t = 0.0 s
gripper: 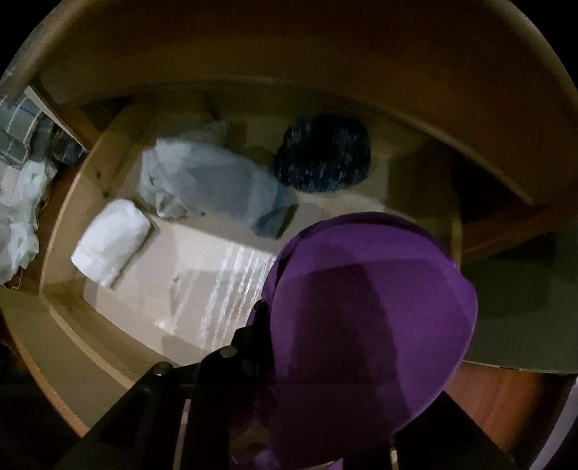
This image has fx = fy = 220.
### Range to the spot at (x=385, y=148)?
About 21.6 cm

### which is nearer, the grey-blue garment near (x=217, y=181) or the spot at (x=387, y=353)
The spot at (x=387, y=353)

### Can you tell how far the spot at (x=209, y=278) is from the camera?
About 19.3 cm

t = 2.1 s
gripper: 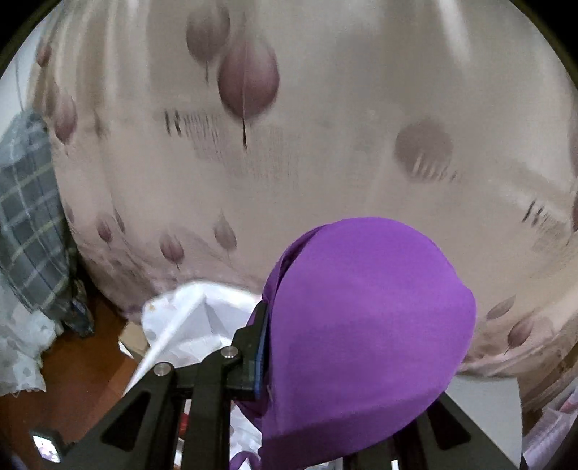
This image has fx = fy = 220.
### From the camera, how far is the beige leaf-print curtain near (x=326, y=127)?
About 23.8 cm

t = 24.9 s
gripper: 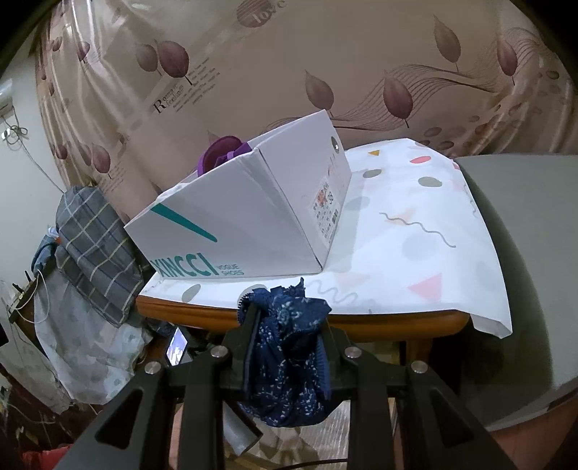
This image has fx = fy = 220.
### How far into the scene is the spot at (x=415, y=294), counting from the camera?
About 12.6 cm

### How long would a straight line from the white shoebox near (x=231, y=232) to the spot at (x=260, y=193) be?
About 5.1 cm

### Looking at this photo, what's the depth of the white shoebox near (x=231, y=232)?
About 18.9 cm

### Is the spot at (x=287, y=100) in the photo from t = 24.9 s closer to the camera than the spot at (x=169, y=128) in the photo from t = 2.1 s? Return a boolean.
False

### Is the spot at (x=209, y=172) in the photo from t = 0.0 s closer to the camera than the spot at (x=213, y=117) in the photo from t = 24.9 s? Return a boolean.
True

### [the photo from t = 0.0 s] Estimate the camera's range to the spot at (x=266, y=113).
About 22.4 cm

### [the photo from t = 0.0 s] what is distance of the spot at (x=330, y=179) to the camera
About 18.4 cm

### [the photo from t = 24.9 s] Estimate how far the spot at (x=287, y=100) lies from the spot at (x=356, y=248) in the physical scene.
About 37.8 cm

